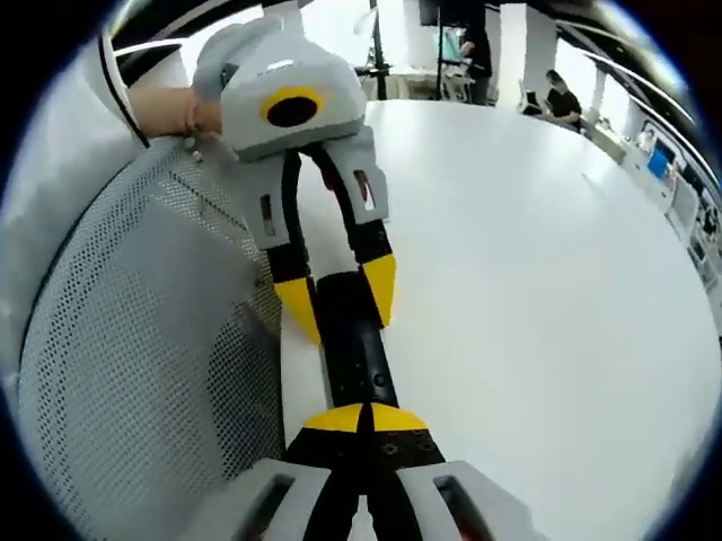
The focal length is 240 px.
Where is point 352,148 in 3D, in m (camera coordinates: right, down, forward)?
(-0.006, -0.082, 0.122)

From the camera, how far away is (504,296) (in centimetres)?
16.9

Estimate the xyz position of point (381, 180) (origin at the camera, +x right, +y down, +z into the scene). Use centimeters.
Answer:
(1.2, -6.3, 13.0)

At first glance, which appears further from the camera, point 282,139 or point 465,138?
point 465,138

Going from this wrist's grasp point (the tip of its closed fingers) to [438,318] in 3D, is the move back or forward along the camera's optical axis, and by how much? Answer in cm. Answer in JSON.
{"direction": "forward", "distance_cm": 3.8}

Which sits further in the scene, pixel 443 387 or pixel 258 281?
pixel 258 281

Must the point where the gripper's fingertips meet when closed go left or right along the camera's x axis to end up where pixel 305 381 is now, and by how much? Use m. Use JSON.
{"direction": "left", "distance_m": 0.049}

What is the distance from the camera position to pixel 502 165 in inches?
11.39

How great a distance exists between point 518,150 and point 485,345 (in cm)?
41.5

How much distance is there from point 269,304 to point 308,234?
0.257ft

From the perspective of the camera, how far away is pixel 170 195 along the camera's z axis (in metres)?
0.135

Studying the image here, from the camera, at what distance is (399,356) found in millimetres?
153

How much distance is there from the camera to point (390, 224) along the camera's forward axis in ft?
0.733

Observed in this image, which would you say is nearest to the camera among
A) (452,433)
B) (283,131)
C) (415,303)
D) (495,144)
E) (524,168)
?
(283,131)

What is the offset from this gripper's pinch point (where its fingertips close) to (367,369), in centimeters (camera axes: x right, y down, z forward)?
(-0.8, -0.7, 0.8)

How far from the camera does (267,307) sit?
0.196 metres

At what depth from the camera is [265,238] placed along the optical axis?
0.135 m

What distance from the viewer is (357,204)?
0.434 feet

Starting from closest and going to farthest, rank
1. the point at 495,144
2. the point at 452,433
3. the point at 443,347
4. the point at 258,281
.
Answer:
the point at 452,433, the point at 443,347, the point at 258,281, the point at 495,144

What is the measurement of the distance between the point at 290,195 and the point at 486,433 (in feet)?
0.648

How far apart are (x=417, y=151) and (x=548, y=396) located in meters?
0.352

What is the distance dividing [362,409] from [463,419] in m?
0.070

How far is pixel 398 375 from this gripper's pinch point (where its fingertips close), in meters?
0.022

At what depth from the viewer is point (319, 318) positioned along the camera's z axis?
0.517 ft

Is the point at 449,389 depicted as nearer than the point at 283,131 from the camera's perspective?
No

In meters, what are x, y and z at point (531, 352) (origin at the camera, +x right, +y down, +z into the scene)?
(0.126, 0.048, 0.140)

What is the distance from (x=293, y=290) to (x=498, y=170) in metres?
0.329
